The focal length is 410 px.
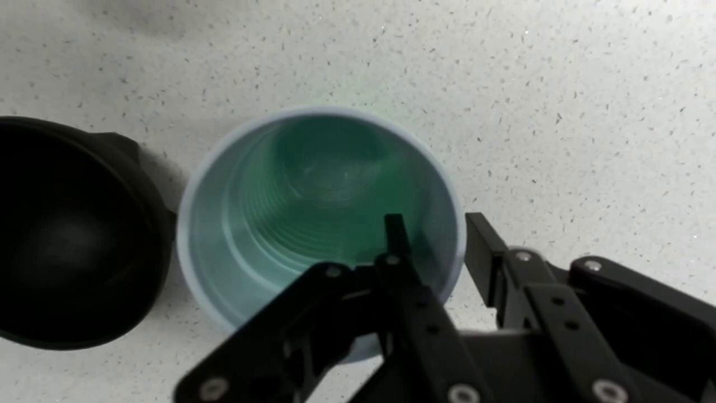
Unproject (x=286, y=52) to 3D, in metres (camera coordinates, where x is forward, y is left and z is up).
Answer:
(0.231, 0.042, 0.084)

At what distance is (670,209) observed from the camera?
0.260m

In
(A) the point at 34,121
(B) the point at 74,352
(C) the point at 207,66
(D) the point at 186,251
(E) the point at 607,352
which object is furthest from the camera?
(B) the point at 74,352

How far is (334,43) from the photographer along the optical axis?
22.9 cm

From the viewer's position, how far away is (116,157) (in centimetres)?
19.0

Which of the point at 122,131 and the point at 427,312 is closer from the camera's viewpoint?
the point at 427,312

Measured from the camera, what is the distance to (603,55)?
230mm

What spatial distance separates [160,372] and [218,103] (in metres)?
0.199

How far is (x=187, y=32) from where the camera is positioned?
8.95 inches

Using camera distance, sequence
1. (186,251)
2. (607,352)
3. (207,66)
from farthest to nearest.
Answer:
1. (207,66)
2. (186,251)
3. (607,352)

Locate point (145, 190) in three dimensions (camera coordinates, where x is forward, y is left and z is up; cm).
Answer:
(19.3, 10.1, 0.5)

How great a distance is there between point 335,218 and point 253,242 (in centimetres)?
5.6

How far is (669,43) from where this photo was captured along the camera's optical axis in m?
0.227

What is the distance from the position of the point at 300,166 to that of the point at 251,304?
8.4 centimetres

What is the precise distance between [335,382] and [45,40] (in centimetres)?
28.1

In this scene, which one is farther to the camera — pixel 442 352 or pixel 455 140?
pixel 455 140

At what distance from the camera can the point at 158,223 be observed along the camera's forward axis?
0.646 ft

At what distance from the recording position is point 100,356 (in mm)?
293

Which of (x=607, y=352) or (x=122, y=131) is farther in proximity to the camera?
(x=122, y=131)

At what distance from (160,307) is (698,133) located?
0.355 m

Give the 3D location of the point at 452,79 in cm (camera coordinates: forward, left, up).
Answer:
(23.5, -5.3, 7.0)

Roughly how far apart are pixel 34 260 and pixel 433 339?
0.757 feet

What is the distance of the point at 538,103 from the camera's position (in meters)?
0.239
